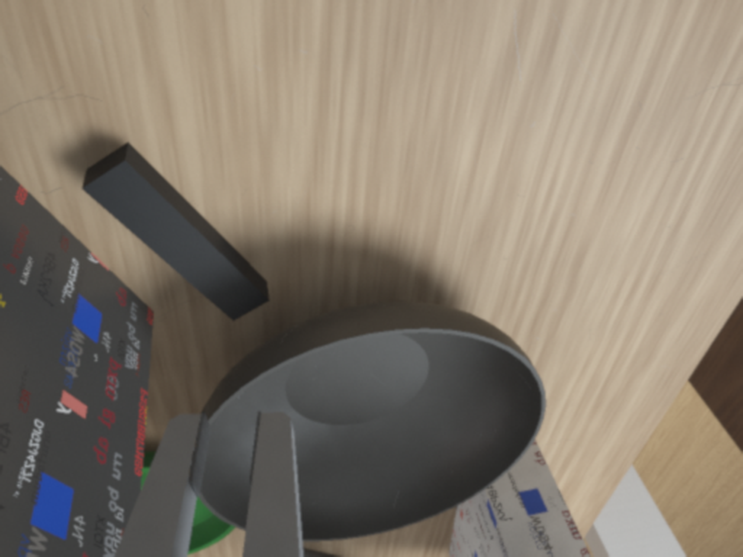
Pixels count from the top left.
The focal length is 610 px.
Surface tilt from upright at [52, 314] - 0 deg
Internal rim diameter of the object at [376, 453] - 132 mm
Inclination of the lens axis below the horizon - 46 deg
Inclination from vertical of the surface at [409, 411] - 69 deg
